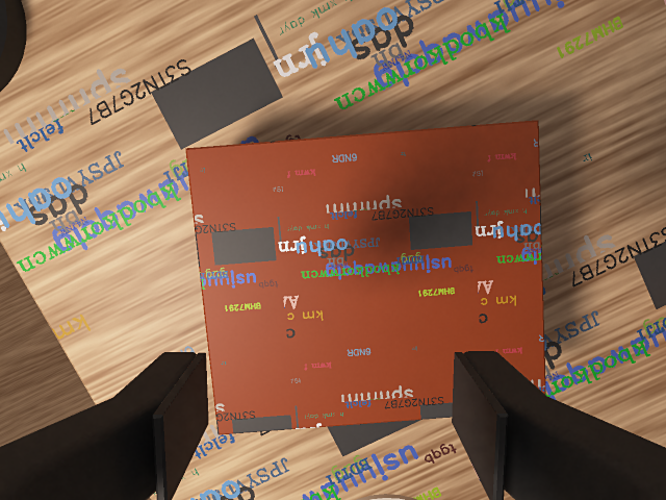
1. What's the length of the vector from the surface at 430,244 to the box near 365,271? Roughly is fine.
31 millimetres
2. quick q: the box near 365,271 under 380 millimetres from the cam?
yep
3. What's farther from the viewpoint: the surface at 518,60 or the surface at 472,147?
the surface at 518,60
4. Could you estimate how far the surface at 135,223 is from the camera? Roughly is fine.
296 millimetres
